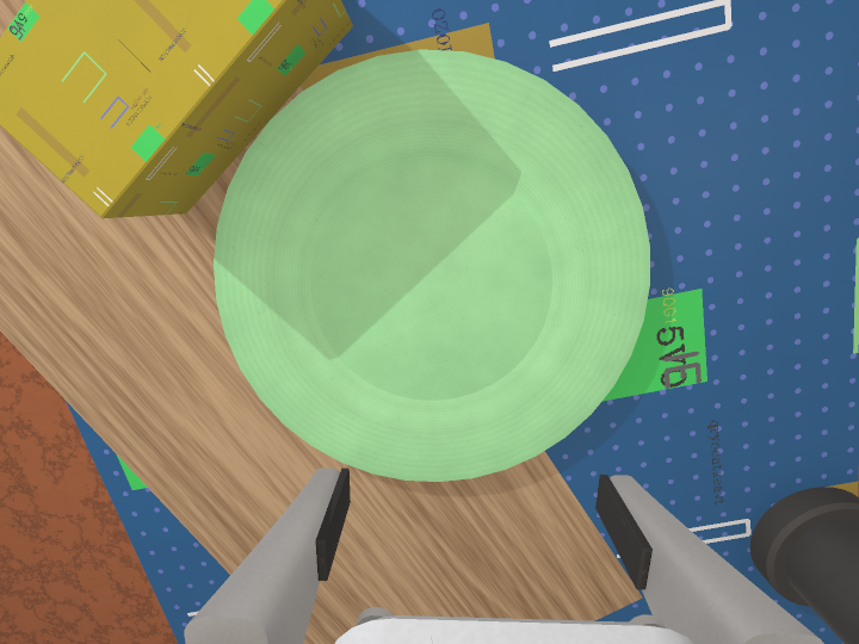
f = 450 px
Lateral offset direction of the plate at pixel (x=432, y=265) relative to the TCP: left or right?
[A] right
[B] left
[B] left
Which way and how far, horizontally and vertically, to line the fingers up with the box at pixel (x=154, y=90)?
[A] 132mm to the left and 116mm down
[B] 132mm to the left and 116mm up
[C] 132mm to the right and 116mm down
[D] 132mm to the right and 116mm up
[B] 132mm to the left and 116mm up
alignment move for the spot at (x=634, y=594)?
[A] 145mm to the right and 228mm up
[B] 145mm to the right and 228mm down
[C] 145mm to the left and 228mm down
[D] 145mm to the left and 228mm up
[B] 145mm to the right and 228mm down
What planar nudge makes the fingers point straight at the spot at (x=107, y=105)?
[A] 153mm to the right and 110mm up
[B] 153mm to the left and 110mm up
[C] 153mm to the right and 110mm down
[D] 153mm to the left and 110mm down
[B] 153mm to the left and 110mm up
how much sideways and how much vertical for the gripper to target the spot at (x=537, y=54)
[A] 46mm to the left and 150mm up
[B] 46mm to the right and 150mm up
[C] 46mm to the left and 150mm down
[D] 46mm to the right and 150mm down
[B] 46mm to the right and 150mm up
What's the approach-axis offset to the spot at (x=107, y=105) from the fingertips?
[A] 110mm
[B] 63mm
[A] 110mm
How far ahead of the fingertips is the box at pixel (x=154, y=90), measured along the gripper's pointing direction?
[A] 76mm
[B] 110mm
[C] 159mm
[B] 110mm
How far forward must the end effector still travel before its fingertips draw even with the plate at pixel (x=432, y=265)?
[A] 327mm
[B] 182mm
[B] 182mm
